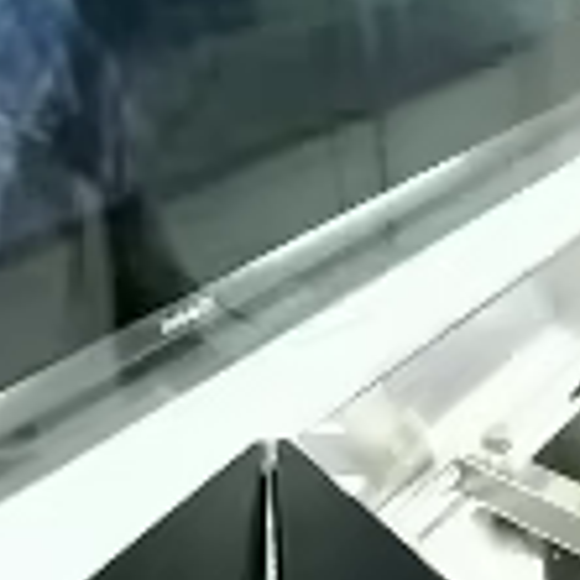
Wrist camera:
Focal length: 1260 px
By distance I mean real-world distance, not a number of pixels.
est. distance the spot at pixel 117,39 to the spot at pixel 28,451: 127 millimetres.
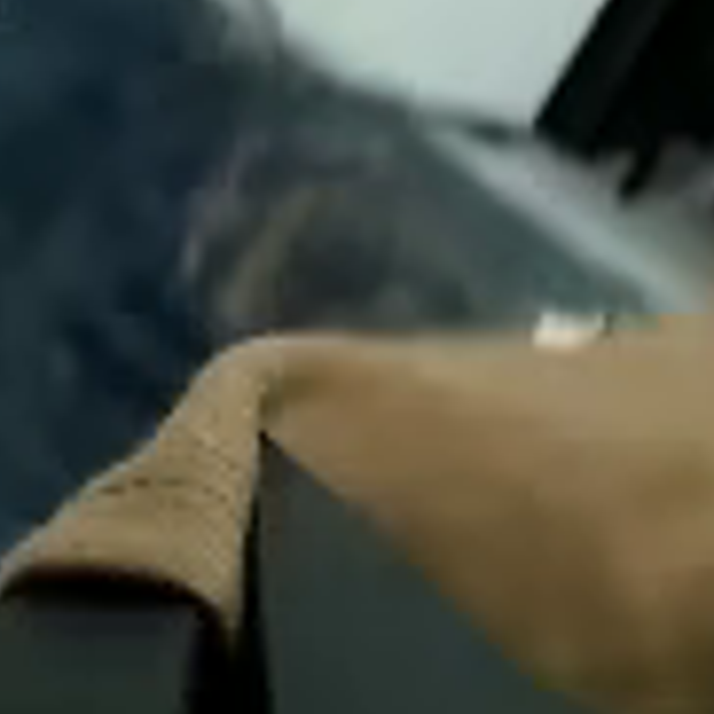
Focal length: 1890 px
est. distance the spot at pixel 113,427 to the spot at pixel 490,278: 357 millimetres.
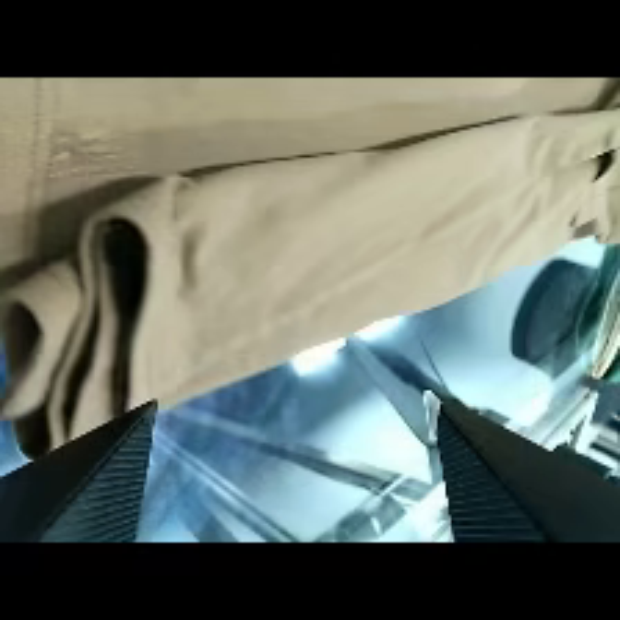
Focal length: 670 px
est. distance the spot at pixel 253,145 to the spot at pixel 422,333: 237 millimetres.
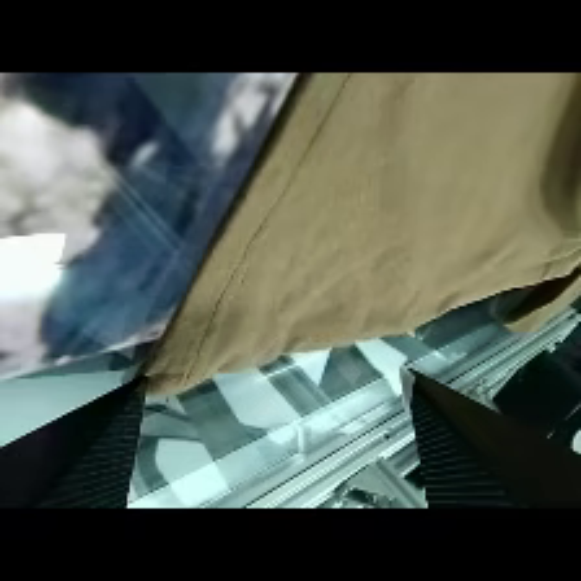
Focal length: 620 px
est. distance the spot at pixel 130,309 to the spot at pixel 330,364: 150 millimetres.
